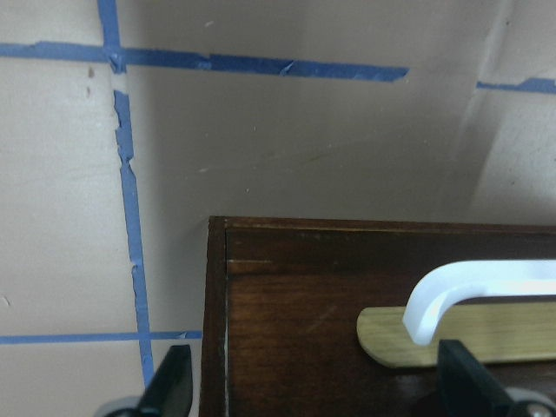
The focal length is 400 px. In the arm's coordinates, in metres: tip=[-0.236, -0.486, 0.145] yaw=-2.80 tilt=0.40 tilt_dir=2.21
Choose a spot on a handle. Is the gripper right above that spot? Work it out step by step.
Handle: at (508, 282)
Spot straight below the gripper: (270, 188)
Error right in the image ≈ 0.109 m
Error up in the image ≈ -0.005 m
Image right, in the arm's axes = (cos(yaw), sin(yaw)) = (cos(-2.80), sin(-2.80)) = (-0.942, -0.335)
Image up, in the arm's axes = (-sin(yaw), cos(yaw)) = (0.335, -0.942)
Move = error right × image right + error up × image up = 0.109 × (-0.942, -0.335) + (-0.005) × (0.335, -0.942) = (-0.104, -0.032) m
Target = tip + move = (-0.236, -0.486) + (-0.104, -0.032) = (-0.340, -0.518) m
Distance to move = √((-0.104)² + (-0.032)²) = 0.109 m
Lined up (within 0.02 m)? 0.109 ≥ 0.02, so no
